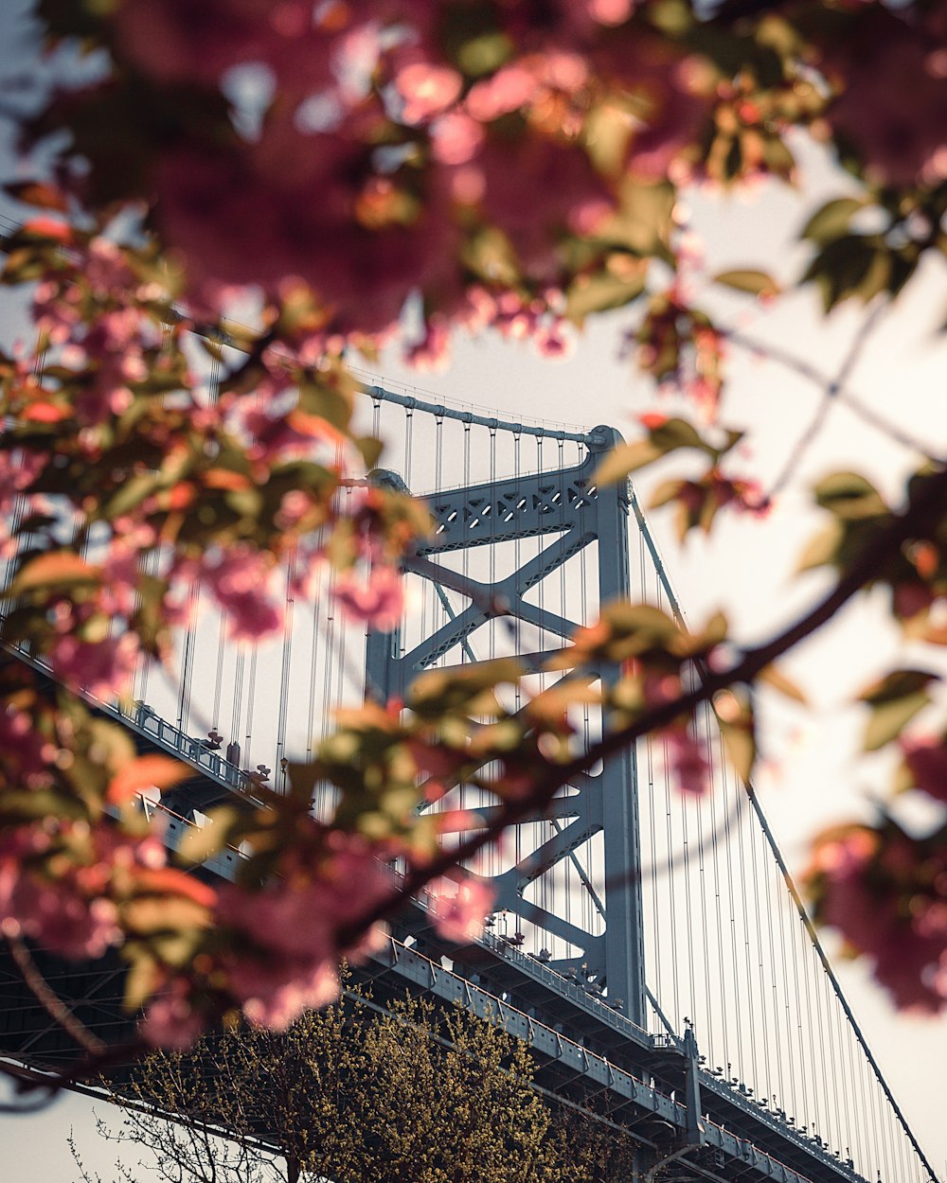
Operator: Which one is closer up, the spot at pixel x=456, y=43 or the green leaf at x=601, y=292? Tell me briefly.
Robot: It looks like the spot at pixel x=456, y=43 is nearer.
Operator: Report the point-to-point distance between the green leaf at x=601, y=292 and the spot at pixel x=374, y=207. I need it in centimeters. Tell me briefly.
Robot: Approximately 26.3 cm.
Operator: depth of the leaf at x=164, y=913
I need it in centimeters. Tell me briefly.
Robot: It's 116.4 cm away.
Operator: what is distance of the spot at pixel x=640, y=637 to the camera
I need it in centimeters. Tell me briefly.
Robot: Close to 112.8 cm.
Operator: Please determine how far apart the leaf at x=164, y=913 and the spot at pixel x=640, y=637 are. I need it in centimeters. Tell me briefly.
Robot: About 31.7 cm, straight-line.
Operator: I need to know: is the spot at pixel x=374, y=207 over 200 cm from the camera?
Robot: no
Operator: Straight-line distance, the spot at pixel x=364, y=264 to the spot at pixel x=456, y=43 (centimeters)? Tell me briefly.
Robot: ~10.9 cm
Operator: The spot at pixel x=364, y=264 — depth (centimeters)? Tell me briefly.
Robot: I'd estimate 94.4 cm.
